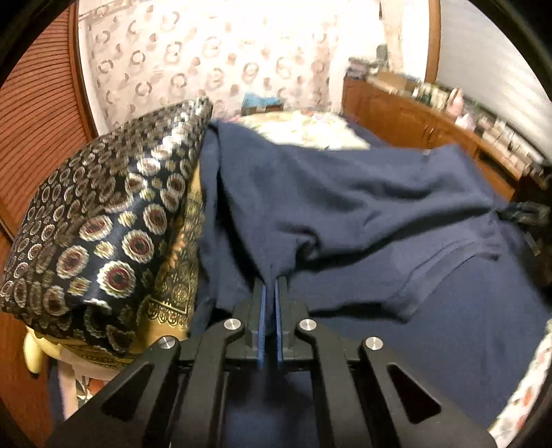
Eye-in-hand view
Need the farther of the shirt @ 345,207 and the dark patterned cushion @ 103,224 from the camera.
The shirt

Is the distance from the camera to point 337,215 greater than the distance to point 254,407?
Yes

Camera-wise, point 425,99 or point 374,83, which is closer?
Point 425,99

What is the direct line distance between the dark patterned cushion @ 103,224 and point 425,99?
1978 mm

Point 373,369 vs point 323,74: is the first one nearer the camera?
Yes

Distance, the shirt @ 345,207 to point 373,369?
137 mm

In this picture, how far from the camera is point 296,76?
1493 mm

